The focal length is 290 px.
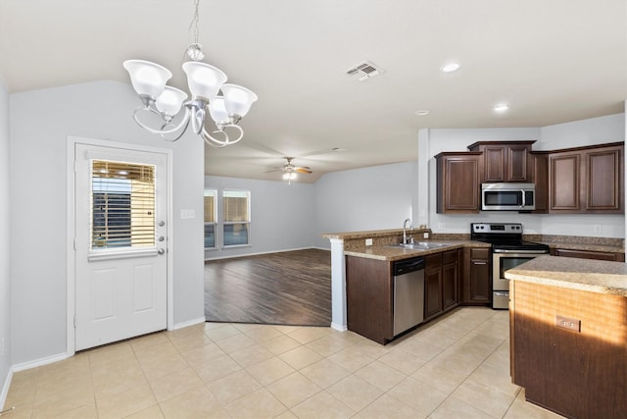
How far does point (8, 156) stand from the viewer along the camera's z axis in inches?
92.2

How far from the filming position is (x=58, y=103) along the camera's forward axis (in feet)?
8.50

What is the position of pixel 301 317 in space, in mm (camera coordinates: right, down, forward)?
(-155, 1363, 3605)

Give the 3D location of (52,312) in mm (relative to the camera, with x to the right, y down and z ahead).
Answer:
(-2354, 927, 2570)

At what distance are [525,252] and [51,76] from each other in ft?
17.5

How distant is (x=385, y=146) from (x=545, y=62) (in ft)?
10.9

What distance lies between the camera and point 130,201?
9.82 ft

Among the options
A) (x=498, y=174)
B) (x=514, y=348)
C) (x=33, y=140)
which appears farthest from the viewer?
(x=498, y=174)

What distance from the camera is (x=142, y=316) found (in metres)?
3.04

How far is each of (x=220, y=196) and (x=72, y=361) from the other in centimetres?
564

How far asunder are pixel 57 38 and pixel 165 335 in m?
2.77

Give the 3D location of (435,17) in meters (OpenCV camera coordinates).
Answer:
(0.80, -1.25, 1.86)

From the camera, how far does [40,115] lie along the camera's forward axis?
251 cm

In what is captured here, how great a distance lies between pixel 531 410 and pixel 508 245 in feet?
7.72

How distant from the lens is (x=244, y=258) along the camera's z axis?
7.95 m

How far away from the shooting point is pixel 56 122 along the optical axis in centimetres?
258

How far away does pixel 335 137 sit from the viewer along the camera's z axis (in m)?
5.00

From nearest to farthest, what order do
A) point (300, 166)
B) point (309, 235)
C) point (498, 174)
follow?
1. point (498, 174)
2. point (300, 166)
3. point (309, 235)

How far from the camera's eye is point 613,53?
90.7 inches

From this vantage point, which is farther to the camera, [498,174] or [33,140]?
[498,174]

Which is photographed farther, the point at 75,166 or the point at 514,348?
the point at 75,166

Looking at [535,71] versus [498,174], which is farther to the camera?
[498,174]

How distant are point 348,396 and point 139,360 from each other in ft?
6.19
